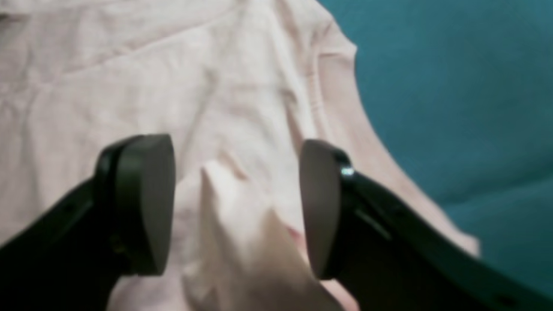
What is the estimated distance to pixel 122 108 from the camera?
214 mm

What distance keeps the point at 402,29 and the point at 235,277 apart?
18.2 cm

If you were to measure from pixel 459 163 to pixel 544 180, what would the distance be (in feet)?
0.12

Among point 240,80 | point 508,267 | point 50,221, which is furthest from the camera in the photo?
point 240,80

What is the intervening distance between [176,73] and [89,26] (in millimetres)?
101

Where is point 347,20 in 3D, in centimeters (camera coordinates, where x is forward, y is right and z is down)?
(23.0, 4.5, -8.9)

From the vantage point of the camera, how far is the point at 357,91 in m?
0.20

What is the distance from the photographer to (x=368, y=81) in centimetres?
20.5

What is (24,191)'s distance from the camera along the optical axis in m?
0.19

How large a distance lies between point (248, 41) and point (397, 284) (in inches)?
7.55

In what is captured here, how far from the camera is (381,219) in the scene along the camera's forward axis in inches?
3.02

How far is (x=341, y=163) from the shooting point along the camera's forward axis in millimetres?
88

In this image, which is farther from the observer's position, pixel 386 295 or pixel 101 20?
pixel 101 20

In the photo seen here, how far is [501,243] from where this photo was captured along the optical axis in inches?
6.23

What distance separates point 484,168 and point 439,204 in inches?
1.20

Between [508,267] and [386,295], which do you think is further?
[508,267]

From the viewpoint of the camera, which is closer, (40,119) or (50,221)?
(50,221)

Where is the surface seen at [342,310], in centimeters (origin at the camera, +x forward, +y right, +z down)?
(14.2, 2.8, 6.7)

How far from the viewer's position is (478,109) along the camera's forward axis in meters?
0.19

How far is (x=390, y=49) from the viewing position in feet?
0.71

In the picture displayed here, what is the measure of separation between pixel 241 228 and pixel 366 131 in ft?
0.29

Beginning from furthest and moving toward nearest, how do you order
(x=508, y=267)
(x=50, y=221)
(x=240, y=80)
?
1. (x=240, y=80)
2. (x=508, y=267)
3. (x=50, y=221)

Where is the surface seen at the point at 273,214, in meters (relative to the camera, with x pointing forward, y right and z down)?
(0.166, -0.002, 0.030)
